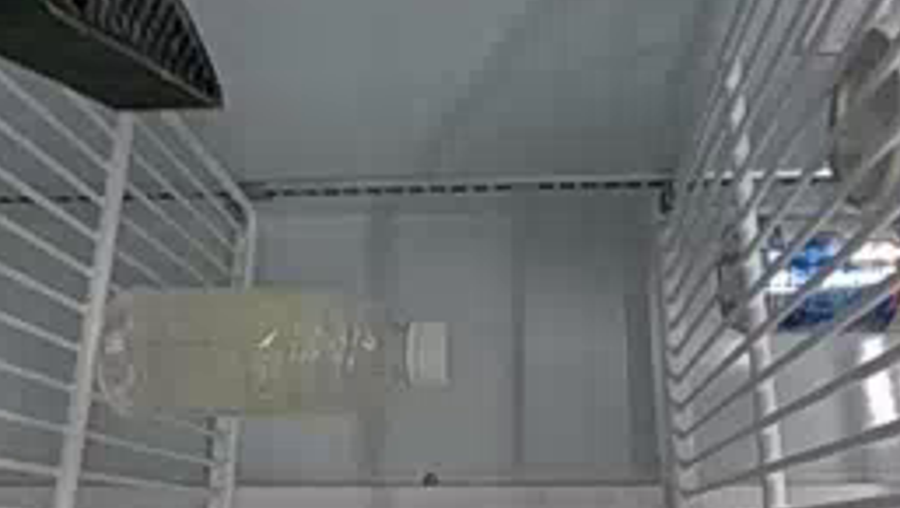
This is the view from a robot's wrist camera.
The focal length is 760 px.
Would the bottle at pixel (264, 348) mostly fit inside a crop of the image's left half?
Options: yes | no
yes
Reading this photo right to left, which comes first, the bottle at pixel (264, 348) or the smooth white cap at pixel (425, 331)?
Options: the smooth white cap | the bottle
the smooth white cap
